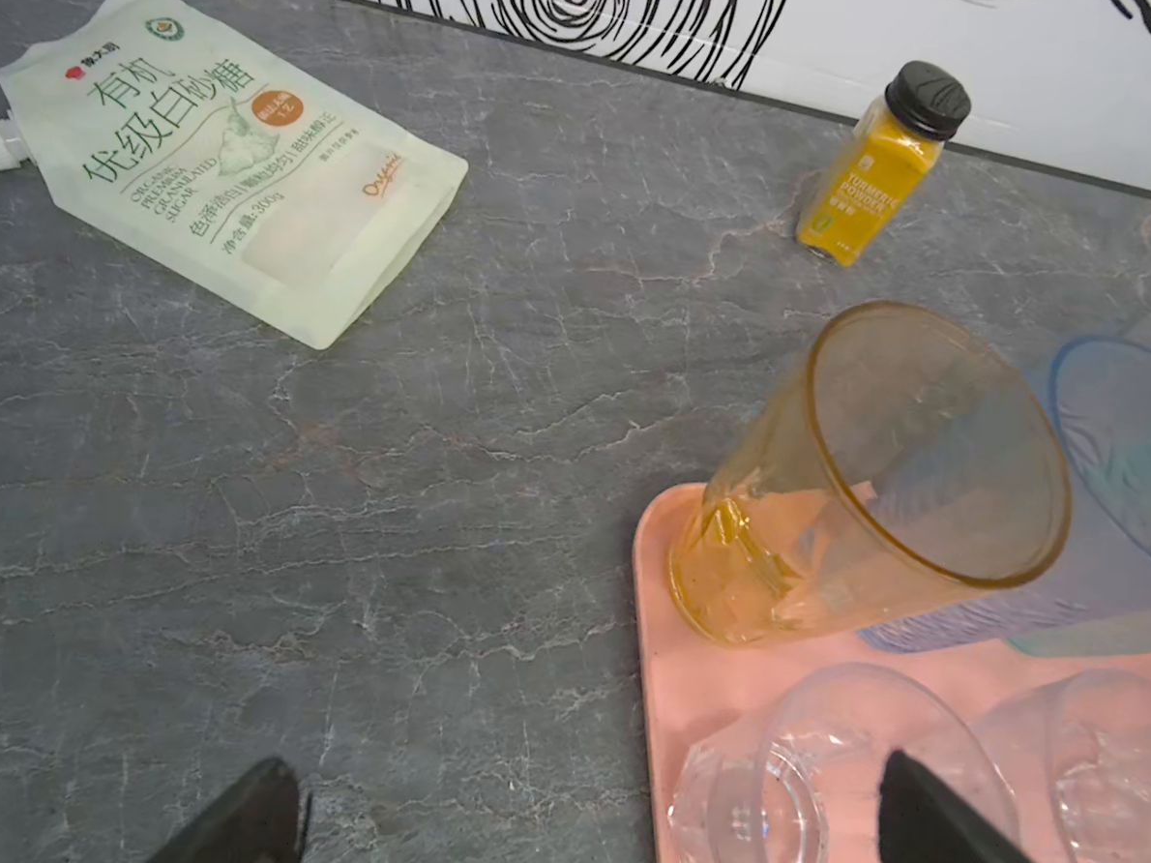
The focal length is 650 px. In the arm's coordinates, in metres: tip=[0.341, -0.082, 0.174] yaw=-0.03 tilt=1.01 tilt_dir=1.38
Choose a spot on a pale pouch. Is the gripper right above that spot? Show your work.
Pale pouch: pixel (194, 146)
Going straight down, the gripper lands at: (467, 809)
Offset right in the picture ~ -0.157 m
Offset up in the picture ~ 0.264 m
Picture right, in the arm's axes = (cos(yaw), sin(yaw)) = (cos(-0.03), sin(-0.03)) = (1.000, -0.030)
Picture up, in the arm's axes = (-sin(yaw), cos(yaw)) = (0.030, 1.000)
Move = offset right * picture right + offset up * picture up = -0.157 * (1.000, -0.030) + 0.264 * (0.030, 1.000) = (-0.149, 0.269) m
Target = tip + move = (0.341, -0.082) + (-0.149, 0.269) = (0.192, 0.187) m
Distance to move = sqrt((-0.149)**2 + 0.269**2) = 0.308 m
Lined up (within 0.02 m)? 0.308 >= 0.02, so no
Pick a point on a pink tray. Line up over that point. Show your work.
Pink tray: pixel (704, 682)
Going straight down, the gripper lands at: (467, 809)
Offset right in the picture ~ 0.096 m
Offset up in the picture ~ 0.044 m
Picture right, in the arm's axes = (cos(yaw), sin(yaw)) = (cos(-0.03), sin(-0.03)) = (1.000, -0.030)
Picture up, in the arm's axes = (-sin(yaw), cos(yaw)) = (0.030, 1.000)
Move = offset right * picture right + offset up * picture up = 0.096 * (1.000, -0.030) + 0.044 * (0.030, 1.000) = (0.097, 0.041) m
Target = tip + move = (0.341, -0.082) + (0.097, 0.041) = (0.438, -0.041) m
Distance to move = sqrt(0.097**2 + 0.041**2) = 0.105 m
Lined up before the move (within 0.02 m)? 0.105 >= 0.02, so no
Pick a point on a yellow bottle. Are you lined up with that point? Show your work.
Yellow bottle: pixel (917, 113)
Going straight down, the gripper lands at: (467, 809)
Offset right in the picture ~ 0.194 m
Offset up in the picture ~ 0.291 m
Picture right, in the arm's axes = (cos(yaw), sin(yaw)) = (cos(-0.03), sin(-0.03)) = (1.000, -0.030)
Picture up, in the arm's axes = (-sin(yaw), cos(yaw)) = (0.030, 1.000)
Move = offset right * picture right + offset up * picture up = 0.194 * (1.000, -0.030) + 0.291 * (0.030, 1.000) = (0.203, 0.285) m
Target = tip + move = (0.341, -0.082) + (0.203, 0.285) = (0.544, 0.203) m
Distance to move = sqrt(0.203**2 + 0.285**2) = 0.350 m
Lined up (within 0.02 m)? 0.350 >= 0.02, so no
